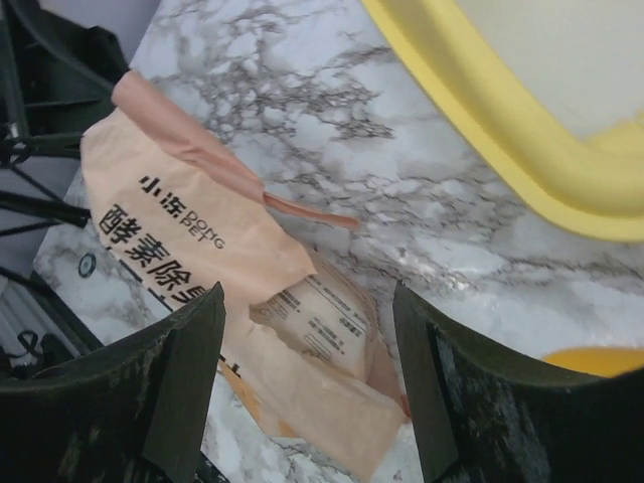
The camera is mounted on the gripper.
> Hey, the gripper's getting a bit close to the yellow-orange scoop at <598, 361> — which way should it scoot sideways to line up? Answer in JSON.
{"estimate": "right"}
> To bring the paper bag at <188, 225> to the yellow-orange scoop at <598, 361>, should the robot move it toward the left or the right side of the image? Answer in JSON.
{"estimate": "right"}
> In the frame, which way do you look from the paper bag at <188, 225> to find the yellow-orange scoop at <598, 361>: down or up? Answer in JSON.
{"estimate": "down"}
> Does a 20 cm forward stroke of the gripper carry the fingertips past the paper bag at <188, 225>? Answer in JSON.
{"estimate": true}
